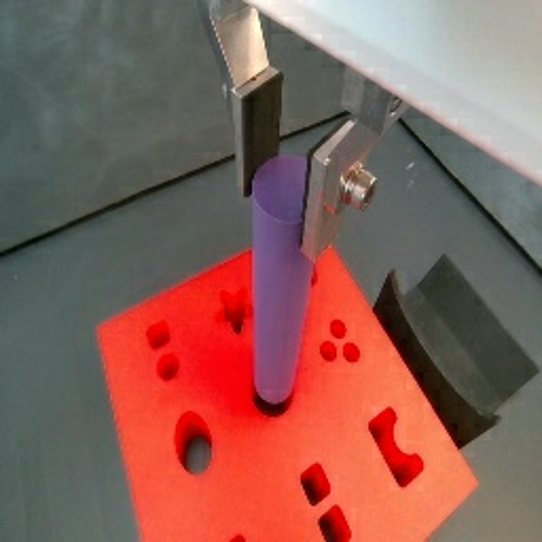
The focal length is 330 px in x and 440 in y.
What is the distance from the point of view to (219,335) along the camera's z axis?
28.9 cm

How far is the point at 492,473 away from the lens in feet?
0.969

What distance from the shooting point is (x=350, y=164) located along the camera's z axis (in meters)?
0.116

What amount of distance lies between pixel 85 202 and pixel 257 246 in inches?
12.93

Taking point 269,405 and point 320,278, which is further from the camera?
point 320,278

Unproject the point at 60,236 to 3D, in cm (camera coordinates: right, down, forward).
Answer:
(-24.5, -3.4, 39.4)

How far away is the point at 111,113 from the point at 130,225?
0.338ft

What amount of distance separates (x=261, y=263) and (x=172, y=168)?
31.9 centimetres

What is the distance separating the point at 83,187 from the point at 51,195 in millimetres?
34

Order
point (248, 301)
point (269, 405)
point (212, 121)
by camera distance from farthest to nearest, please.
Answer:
point (212, 121)
point (248, 301)
point (269, 405)

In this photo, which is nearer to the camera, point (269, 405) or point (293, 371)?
point (293, 371)

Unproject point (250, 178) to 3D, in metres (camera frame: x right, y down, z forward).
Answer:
(-0.006, -0.032, 0.150)

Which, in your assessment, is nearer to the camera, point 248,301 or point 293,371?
point 293,371

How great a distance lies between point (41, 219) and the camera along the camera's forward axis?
1.253 ft

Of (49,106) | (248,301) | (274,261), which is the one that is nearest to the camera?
(274,261)

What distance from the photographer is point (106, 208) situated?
41.2 centimetres

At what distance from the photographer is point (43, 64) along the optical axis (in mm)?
364

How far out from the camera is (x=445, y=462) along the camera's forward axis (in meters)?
0.252

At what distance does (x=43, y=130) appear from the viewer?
1.218 feet

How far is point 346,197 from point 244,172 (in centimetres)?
4.9

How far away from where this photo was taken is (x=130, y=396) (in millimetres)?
261

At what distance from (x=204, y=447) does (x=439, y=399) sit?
20.7cm

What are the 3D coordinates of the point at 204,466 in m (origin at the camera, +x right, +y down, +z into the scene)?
(-0.051, 0.124, 0.282)
